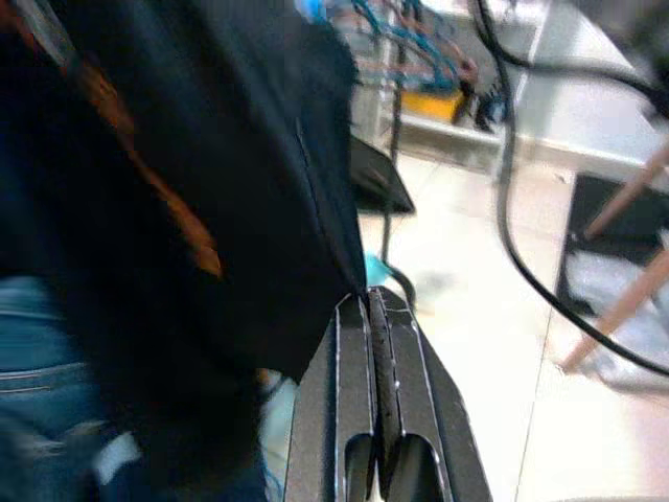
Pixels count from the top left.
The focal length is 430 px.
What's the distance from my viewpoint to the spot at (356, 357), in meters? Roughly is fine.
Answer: approx. 0.08 m
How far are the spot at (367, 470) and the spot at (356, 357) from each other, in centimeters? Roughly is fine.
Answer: approx. 2 cm
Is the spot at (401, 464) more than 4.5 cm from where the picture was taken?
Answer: yep
